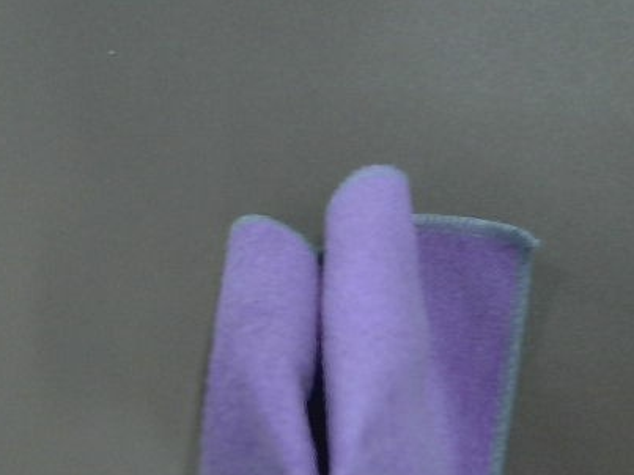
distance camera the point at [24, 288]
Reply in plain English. The point at [24, 288] sits about 26.0 cm away.
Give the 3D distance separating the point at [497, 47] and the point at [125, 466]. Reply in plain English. ~19.4 cm
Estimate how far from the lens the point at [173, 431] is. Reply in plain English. Depth: 24.9 cm.
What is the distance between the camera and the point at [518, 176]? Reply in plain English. Roughly 24.9 cm.
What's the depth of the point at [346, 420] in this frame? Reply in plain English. Close to 17.4 cm.
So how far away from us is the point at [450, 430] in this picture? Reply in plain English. Roughly 23.8 cm from the viewpoint.
